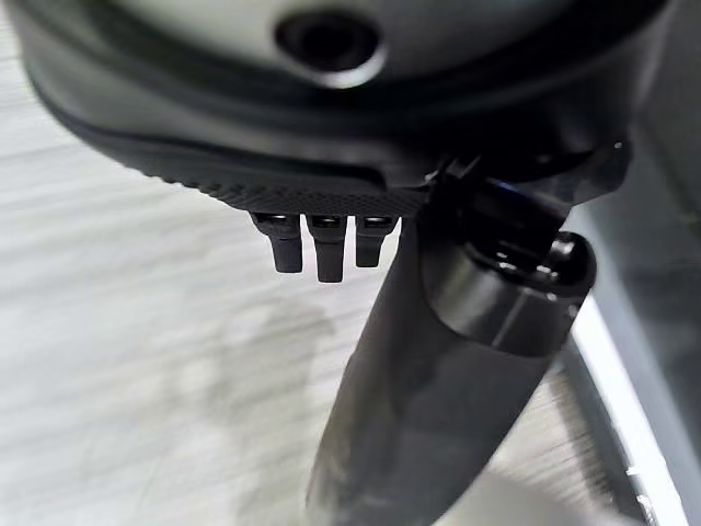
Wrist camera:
### Distance of the spot at <538, 298> from the lens? Tell me briefly.
Along the camera's viewing axis, the spot at <538, 298> is 68 mm out.

### Distance of the spot at <621, 343> from the lens? Tell me briefly.
Along the camera's viewing axis, the spot at <621, 343> is 543 mm out.

### Distance of the spot at <205, 406> from the lens? Tell me briefly.
Along the camera's viewing axis, the spot at <205, 406> is 554 mm out.

